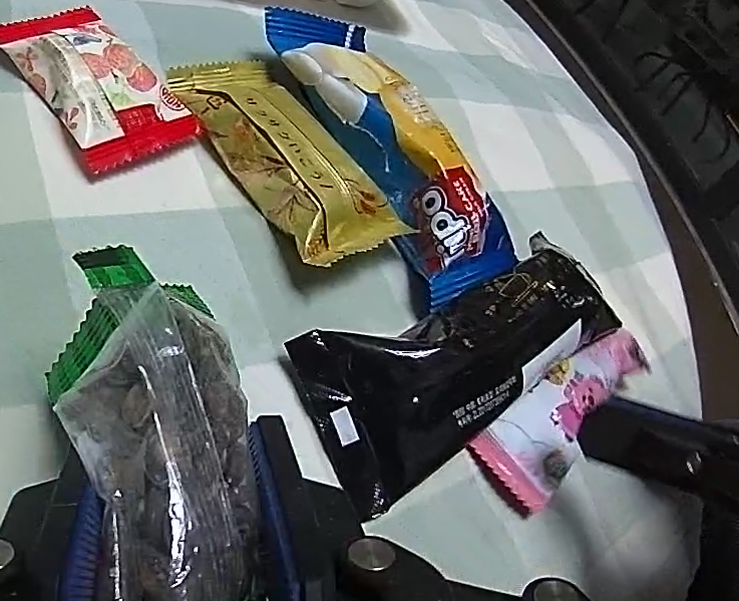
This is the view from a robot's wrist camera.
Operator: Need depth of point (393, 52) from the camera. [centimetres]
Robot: 31.2 centimetres
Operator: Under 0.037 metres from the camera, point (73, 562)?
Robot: no
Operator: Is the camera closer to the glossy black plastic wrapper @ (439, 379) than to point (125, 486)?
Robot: no
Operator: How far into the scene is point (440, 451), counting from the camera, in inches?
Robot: 6.8 inches
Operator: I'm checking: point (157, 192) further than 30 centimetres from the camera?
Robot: no
